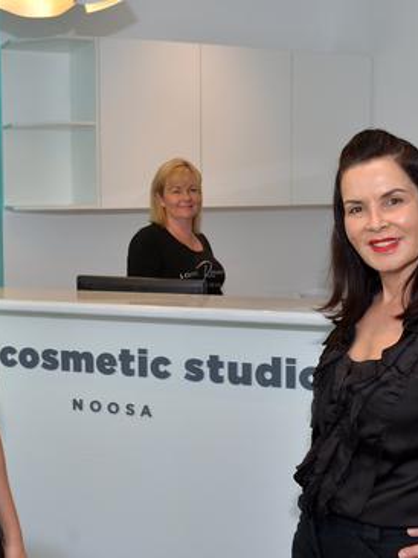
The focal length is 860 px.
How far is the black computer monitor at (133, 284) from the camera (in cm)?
258.6
